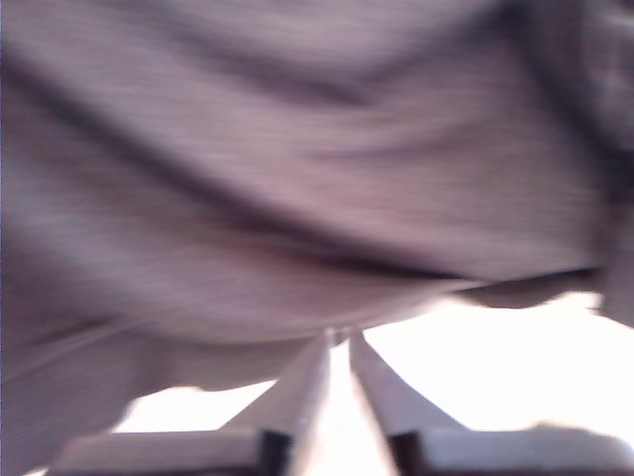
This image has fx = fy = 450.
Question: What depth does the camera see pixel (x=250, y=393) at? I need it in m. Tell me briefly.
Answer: Maybe 0.357 meters.

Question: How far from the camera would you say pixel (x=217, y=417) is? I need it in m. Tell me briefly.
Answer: 0.346 meters from the camera.

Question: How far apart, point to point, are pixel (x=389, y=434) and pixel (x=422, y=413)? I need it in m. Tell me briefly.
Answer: Just about 0.009 meters.

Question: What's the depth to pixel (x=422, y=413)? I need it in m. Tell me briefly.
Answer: Depth: 0.084 meters.

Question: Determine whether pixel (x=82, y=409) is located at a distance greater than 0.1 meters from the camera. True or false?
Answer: True.

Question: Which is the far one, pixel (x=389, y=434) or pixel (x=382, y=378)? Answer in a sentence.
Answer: Pixel (x=382, y=378) is the more distant one.

